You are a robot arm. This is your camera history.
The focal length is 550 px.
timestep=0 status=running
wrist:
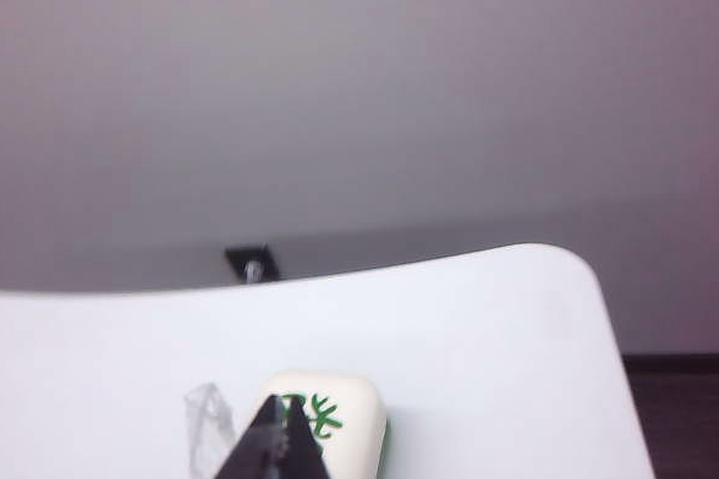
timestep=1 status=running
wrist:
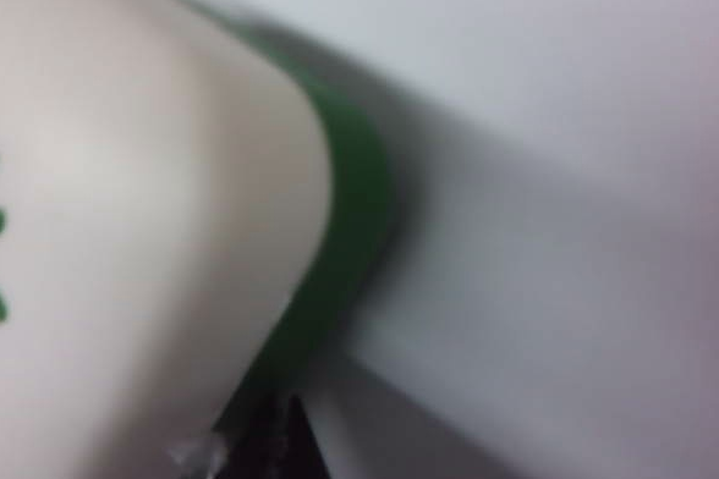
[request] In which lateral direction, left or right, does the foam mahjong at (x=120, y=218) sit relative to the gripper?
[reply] left
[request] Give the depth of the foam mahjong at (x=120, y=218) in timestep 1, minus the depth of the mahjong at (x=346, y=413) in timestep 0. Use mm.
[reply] -266mm
